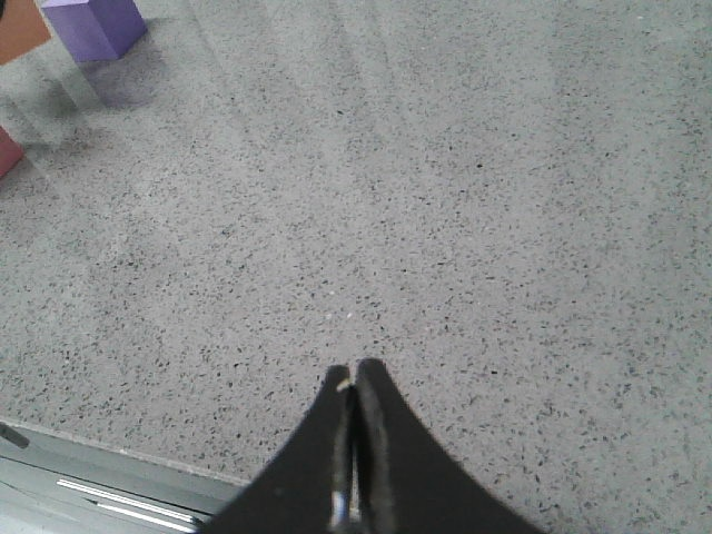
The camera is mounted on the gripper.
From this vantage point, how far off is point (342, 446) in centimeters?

8.1 centimetres

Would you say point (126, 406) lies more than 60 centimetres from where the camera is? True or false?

false

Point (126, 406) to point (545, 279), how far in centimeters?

22.6 centimetres

